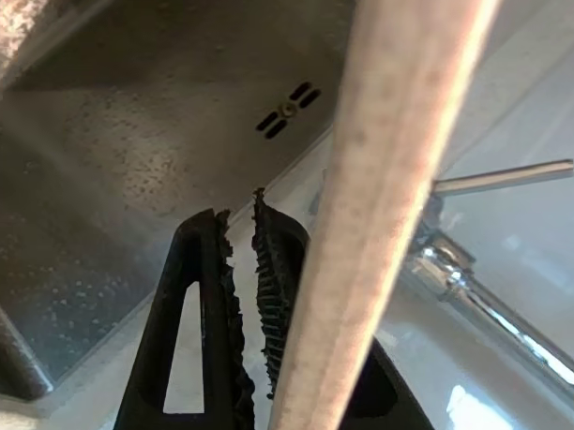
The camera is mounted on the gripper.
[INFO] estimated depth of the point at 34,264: 38.6 cm
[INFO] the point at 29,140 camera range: 41.4 cm
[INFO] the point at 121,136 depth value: 41.8 cm
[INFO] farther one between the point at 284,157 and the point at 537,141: the point at 537,141
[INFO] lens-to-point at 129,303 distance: 38.1 cm
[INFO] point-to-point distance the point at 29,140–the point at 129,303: 14.3 cm
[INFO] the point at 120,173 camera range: 41.0 cm
